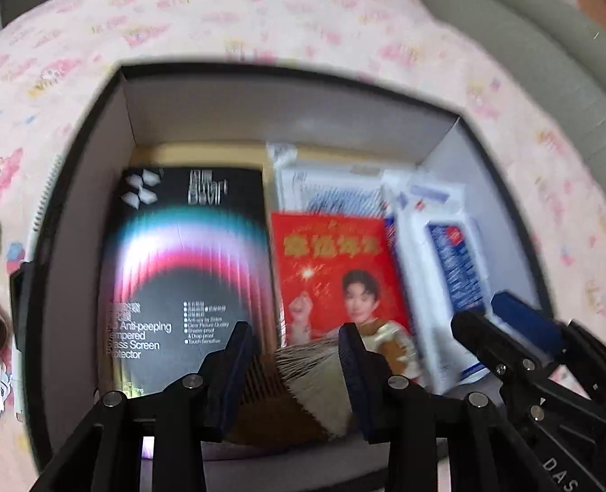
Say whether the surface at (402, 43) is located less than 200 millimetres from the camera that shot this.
No
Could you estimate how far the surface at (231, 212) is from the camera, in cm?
That's 17.3 centimetres.
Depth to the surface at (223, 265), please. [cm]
About 15.7 centimetres.
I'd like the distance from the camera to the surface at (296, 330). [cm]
15.2 centimetres, roughly.
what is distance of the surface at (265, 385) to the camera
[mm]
Its depth is about 125 millimetres.
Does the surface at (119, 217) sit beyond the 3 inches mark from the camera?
Yes
